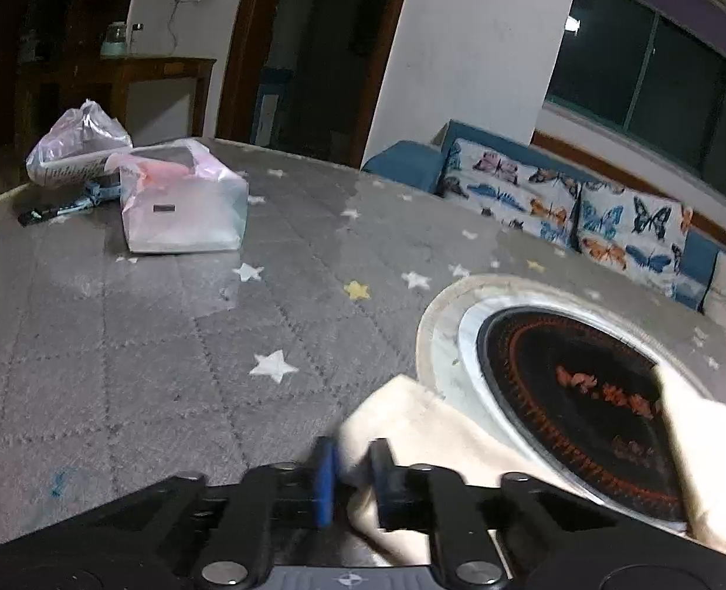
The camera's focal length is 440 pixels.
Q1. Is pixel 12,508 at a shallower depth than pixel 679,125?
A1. yes

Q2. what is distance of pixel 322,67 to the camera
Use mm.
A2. 3416 mm

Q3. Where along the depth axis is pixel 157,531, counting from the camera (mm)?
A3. 64 mm

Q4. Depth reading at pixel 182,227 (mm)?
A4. 288 mm

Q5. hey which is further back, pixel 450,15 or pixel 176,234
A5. pixel 450,15

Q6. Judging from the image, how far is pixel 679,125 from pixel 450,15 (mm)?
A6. 1792 mm

